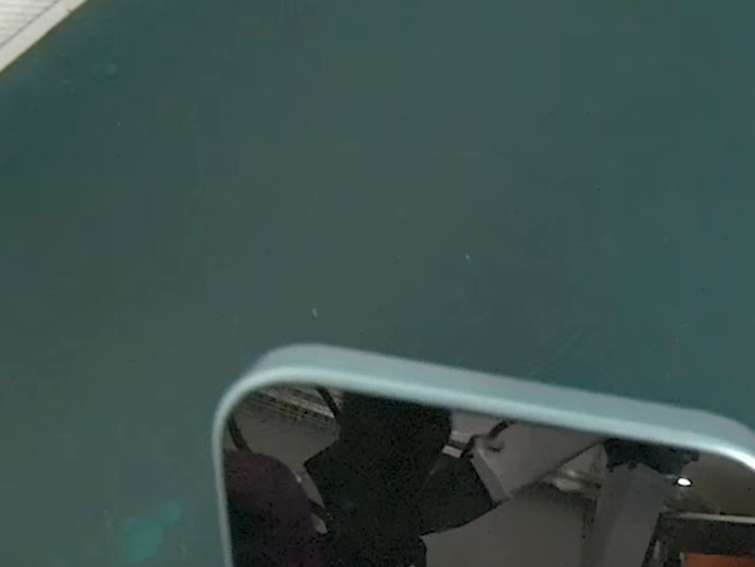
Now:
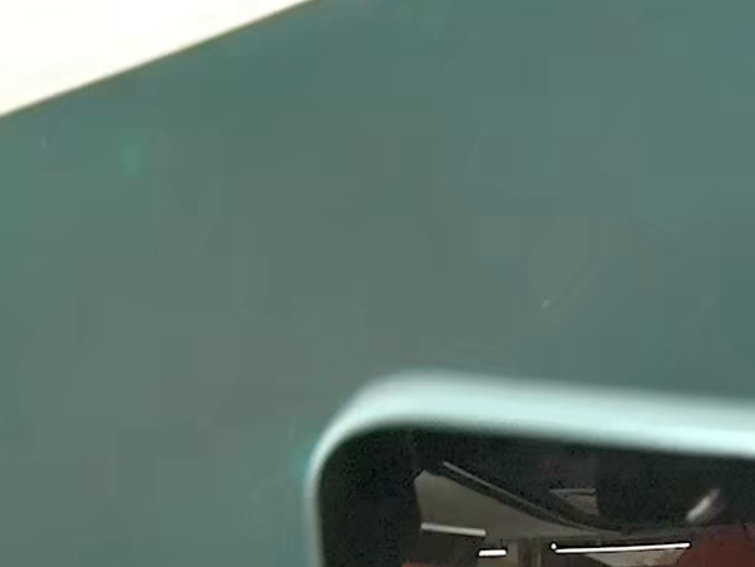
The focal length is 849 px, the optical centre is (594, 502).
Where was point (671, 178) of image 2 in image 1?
[401, 146]
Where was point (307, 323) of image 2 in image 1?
[92, 406]
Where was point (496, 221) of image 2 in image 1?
[245, 244]
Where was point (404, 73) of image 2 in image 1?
[106, 128]
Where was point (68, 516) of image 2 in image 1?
out of view
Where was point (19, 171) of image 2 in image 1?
out of view
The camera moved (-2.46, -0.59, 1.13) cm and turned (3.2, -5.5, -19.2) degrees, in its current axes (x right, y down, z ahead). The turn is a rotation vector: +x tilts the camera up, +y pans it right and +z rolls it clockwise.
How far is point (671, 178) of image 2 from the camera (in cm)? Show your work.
Same point in image 1: (401, 146)
Lens distortion: small, but non-square pixels can throw off triangulation
Depth by eye ≈ 27.1 cm
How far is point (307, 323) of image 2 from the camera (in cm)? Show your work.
Same point in image 1: (92, 406)
Lens distortion: small, but non-square pixels can throw off triangulation
Depth by eye ≈ 25.9 cm
